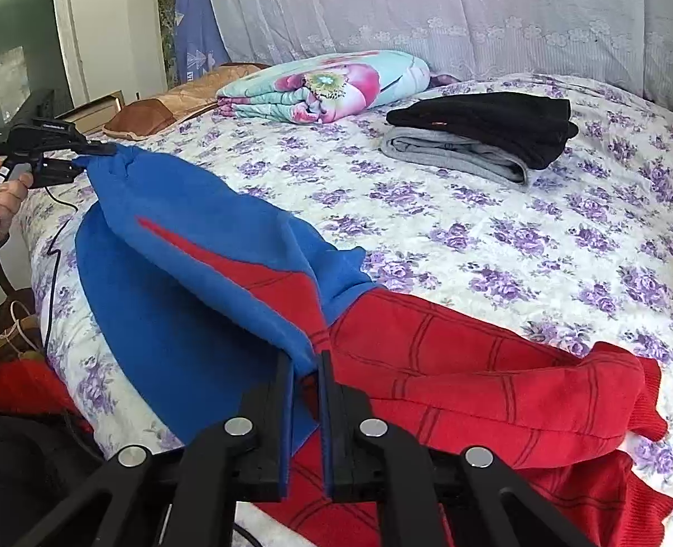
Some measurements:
Question: How much further away from here is the spot at pixel column 331, row 191 than the floral bed at pixel column 527, row 228? A rough figure will do. Tell me briefly.
Answer: 9 cm farther.

Question: Is it the spot at pixel column 491, row 201 or the spot at pixel column 109, row 454 that's farther from the camera? Tell me briefly.
Answer: Probably the spot at pixel column 491, row 201.

Question: Kindly provide the distance between the floral bed at pixel column 527, row 228 and the spot at pixel column 454, row 287. A rough figure will do. Tell me briefly.
Answer: It comes to 15 cm.

Question: Estimate the distance between the camera and the spot at pixel column 163, row 389. A rough figure will do. Tell me briefly.
Answer: 19 cm or so.

